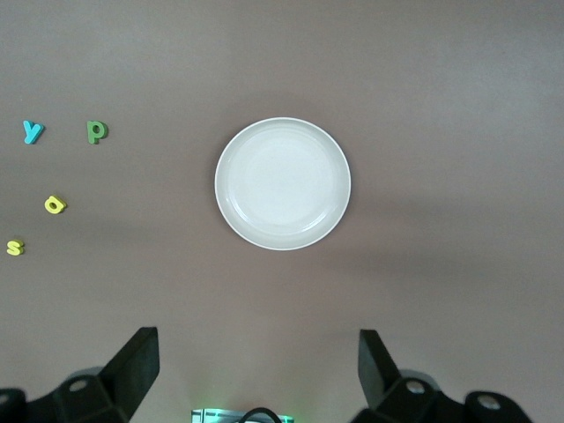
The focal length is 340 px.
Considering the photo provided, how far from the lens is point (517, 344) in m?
0.606

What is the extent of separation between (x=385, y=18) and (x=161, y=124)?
0.346 m

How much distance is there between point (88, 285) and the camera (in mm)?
570

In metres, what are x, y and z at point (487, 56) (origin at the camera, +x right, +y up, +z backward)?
(0.285, 0.219, -0.473)

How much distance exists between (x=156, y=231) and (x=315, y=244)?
254 millimetres

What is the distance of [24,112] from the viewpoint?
0.487m

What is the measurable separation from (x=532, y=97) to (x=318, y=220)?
35.8cm

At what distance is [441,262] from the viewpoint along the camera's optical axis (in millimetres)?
560

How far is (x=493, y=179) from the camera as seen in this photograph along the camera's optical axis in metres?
0.523

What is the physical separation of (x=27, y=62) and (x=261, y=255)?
43.1 cm

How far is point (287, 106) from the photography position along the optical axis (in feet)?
1.606

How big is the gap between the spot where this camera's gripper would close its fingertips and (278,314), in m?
0.439

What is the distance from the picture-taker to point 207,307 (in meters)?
0.583

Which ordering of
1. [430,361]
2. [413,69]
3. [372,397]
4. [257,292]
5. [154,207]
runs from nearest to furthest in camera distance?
[372,397] < [413,69] < [154,207] < [257,292] < [430,361]

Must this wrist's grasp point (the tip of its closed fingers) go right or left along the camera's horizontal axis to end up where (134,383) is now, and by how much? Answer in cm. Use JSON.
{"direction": "left", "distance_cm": 4.5}

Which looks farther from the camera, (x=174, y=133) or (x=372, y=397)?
(x=174, y=133)

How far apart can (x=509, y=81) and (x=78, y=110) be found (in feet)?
2.036

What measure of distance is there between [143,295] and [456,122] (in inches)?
22.37

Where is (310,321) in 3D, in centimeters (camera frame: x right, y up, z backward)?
(4.6, -18.8, -59.1)

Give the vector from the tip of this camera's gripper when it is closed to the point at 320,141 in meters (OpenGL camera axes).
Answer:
(0.063, 0.162, -0.326)

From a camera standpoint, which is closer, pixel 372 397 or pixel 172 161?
pixel 372 397

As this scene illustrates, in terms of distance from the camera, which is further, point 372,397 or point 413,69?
point 413,69

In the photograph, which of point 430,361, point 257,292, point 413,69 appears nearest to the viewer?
point 413,69

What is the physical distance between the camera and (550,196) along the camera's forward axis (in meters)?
0.532

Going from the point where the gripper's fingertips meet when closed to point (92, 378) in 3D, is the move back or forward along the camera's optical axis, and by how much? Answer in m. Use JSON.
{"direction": "back", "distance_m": 0.054}

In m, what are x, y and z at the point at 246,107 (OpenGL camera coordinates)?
(-0.055, 0.151, -0.490)

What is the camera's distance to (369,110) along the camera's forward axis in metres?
0.492
